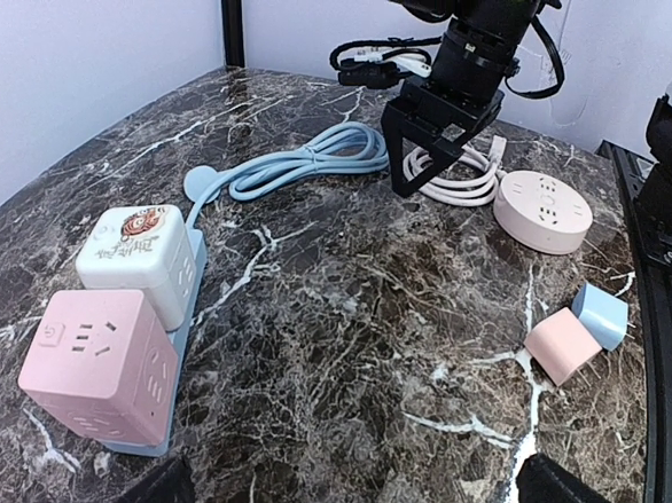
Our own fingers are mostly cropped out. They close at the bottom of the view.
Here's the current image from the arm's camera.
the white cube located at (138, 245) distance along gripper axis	118mm
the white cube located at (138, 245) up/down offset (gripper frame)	Up by 24mm
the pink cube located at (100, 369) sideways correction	Left by 111mm
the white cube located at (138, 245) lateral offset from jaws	Left by 119mm
